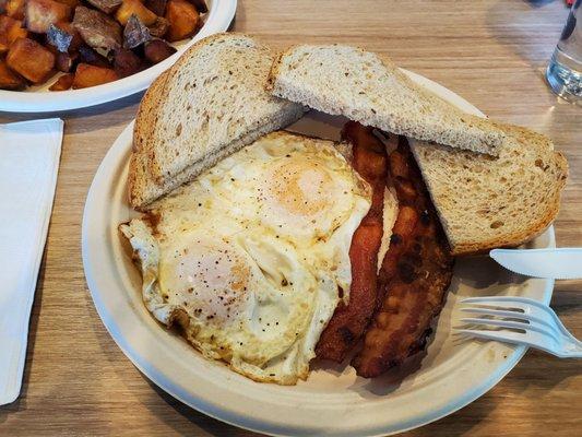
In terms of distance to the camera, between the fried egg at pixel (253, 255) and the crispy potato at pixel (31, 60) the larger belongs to the crispy potato.
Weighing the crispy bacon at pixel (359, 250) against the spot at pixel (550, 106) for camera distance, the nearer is the crispy bacon at pixel (359, 250).
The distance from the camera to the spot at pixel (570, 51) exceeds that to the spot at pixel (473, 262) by 10.9 centimeters.
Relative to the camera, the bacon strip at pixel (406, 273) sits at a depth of 40.3 centimeters.
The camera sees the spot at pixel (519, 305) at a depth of 38.3 centimeters.
